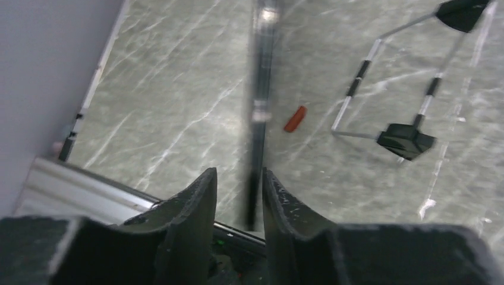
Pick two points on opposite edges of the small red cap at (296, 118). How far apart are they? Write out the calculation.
Physical size ≈ 4.3 cm
Edge pixels: (287, 131), (305, 107)
Size in pixels = sqrt((305 - 287)^2 + (131 - 107)^2) = 30 px
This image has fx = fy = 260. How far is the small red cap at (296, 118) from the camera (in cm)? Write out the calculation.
Depth = focal length * physical size / size in pixels = 260 * 4.3 / 30 = 37.3 cm
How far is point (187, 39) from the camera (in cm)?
37.6
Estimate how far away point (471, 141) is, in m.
0.36
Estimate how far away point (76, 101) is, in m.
0.39
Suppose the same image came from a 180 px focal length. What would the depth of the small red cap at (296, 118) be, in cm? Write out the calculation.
Depth = focal length * physical size / size in pixels = 180 * 4.3 / 30 = 25.8 cm
